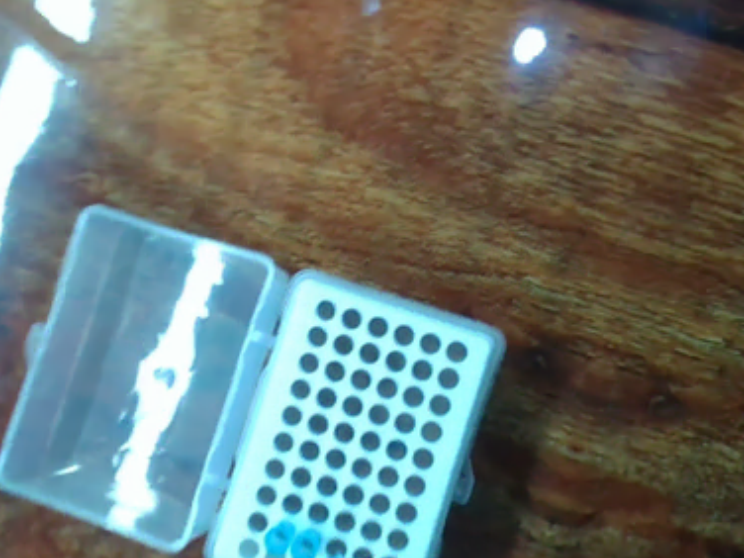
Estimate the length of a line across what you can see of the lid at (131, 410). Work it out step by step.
True size ~ 13.3 cm
Edge pixels: (94, 523), (190, 236)
Apparent size = sqrt((190 - 94)**2 + (523 - 236)**2) = 303 px
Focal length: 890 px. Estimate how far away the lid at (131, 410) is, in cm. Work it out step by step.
Distance = focal length * true size / apparent size = 890 * 13.3 / 303 = 39.1 cm
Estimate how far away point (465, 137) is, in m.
0.397
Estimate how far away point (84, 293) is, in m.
0.398
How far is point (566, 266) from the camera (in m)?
0.392
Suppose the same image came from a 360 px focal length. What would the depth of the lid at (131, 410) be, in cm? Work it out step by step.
Distance = focal length * true size / apparent size = 360 * 13.3 / 303 = 15.8 cm
